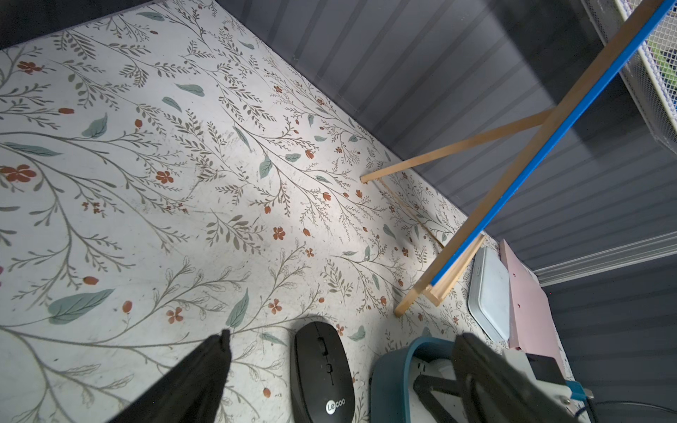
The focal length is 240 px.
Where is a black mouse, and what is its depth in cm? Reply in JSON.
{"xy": [323, 394], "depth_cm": 21.0}
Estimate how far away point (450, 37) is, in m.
0.42
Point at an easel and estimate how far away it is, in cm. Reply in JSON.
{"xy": [555, 119], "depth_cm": 18.8}
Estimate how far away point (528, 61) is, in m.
0.42
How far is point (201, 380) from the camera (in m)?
0.08
